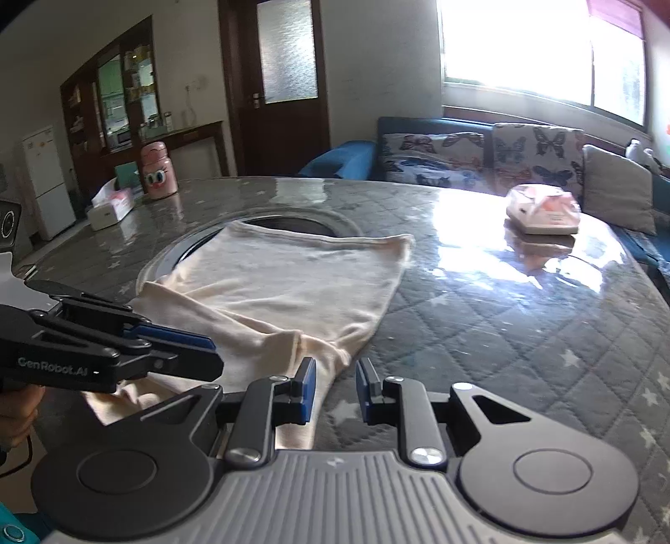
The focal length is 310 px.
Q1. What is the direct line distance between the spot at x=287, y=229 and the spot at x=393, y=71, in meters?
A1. 1.835 meters

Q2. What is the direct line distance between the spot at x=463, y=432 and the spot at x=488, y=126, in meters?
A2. 2.008 meters

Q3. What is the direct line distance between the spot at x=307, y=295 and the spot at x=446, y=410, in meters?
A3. 0.238 meters

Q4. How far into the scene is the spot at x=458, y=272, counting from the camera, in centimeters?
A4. 33.7 centimeters

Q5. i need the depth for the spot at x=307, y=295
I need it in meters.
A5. 0.313 meters

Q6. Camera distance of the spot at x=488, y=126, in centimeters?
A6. 153.8 centimeters

